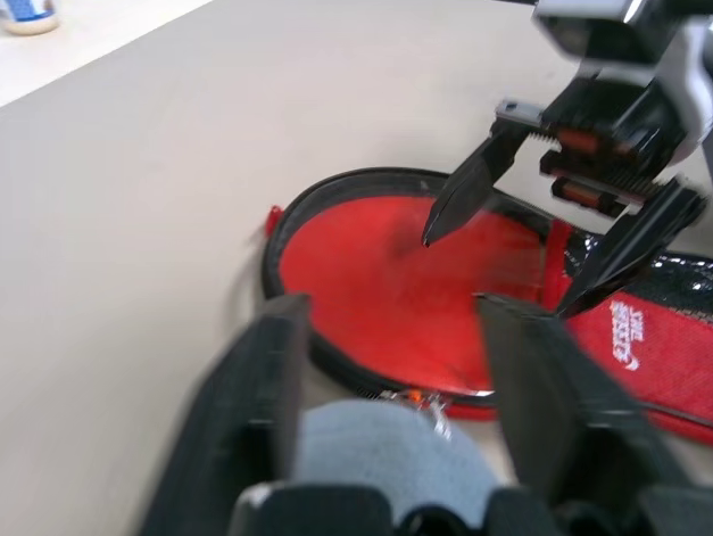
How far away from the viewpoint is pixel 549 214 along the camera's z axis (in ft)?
0.894

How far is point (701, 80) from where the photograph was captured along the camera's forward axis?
168mm

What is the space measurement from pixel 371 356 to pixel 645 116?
15.2cm

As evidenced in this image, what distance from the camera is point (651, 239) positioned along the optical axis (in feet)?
0.563

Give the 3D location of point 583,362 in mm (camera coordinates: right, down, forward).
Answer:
(36, 15, 71)

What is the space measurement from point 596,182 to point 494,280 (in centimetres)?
7.2

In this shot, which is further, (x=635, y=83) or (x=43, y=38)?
(x=43, y=38)

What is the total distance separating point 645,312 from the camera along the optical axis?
8.92 inches

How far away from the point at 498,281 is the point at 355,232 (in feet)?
0.282

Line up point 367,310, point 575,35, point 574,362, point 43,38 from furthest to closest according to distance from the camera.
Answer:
point 43,38 > point 367,310 > point 575,35 > point 574,362

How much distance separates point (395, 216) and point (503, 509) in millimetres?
229

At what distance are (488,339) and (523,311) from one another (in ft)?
0.059

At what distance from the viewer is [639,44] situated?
0.153 metres

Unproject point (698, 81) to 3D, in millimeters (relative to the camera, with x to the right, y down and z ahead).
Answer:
(130, -71, 168)

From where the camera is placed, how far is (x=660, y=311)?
0.227m

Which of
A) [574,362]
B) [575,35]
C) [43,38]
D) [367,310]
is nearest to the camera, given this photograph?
[574,362]

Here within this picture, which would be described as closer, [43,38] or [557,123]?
[557,123]

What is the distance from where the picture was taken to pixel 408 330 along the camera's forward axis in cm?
22.0

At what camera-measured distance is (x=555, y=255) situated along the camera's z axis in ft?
0.809

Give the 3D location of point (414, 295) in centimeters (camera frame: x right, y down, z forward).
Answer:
(3.1, 1.4, 23.7)

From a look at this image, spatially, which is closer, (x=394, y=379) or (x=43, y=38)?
(x=394, y=379)

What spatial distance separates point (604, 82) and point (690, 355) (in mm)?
134

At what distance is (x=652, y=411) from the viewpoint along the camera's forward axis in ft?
0.629
